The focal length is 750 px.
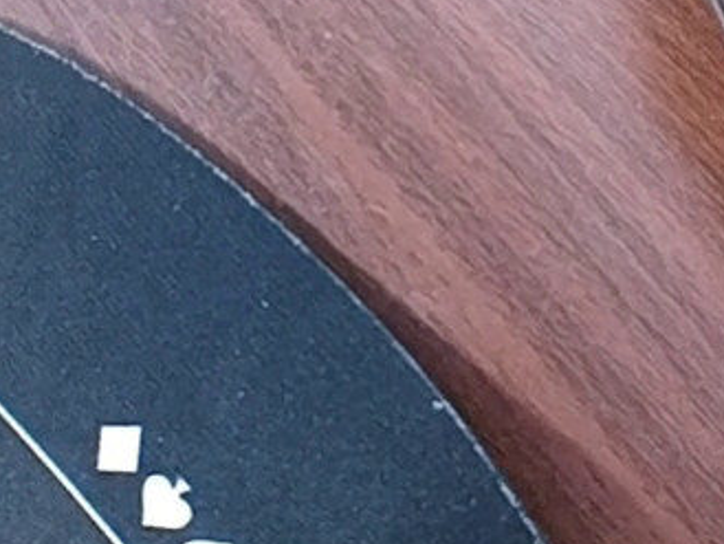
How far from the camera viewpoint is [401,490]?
0.322ft

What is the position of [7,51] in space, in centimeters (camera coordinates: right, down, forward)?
(-6.5, -3.8, 12.1)

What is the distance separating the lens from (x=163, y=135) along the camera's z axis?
112 millimetres

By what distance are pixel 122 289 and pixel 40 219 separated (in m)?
0.02

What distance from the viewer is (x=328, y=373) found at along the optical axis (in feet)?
0.34

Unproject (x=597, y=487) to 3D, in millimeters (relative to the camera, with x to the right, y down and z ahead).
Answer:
(31, 30, 95)

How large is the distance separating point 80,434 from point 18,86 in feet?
0.20

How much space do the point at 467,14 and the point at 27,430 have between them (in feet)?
0.31

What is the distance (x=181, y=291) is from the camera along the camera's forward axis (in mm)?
108

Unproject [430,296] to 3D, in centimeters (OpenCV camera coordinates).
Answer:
(0.9, 0.3, 10.3)

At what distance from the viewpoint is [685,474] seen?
93 mm

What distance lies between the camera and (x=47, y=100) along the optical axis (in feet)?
0.38

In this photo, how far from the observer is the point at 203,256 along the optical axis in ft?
0.35

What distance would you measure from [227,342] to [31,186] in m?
0.04

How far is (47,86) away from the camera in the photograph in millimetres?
118

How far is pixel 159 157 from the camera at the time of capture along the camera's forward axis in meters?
0.11

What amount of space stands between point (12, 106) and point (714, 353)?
119 millimetres

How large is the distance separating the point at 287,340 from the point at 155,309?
0.069 feet
